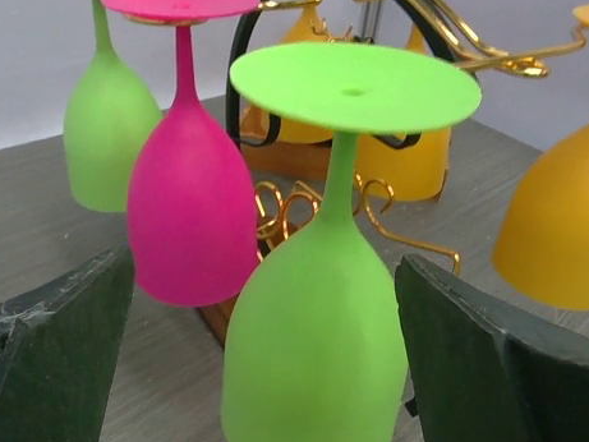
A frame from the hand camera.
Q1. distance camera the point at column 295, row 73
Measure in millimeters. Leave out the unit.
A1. 153

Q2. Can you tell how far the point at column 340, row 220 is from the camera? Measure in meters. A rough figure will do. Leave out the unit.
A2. 0.18

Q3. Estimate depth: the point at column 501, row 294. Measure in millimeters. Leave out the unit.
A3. 490

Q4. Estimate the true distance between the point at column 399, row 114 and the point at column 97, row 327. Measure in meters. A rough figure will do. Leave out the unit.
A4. 0.09

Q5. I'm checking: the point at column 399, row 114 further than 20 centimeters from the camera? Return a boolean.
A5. False

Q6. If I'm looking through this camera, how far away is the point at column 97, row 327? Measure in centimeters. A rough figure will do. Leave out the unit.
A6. 12

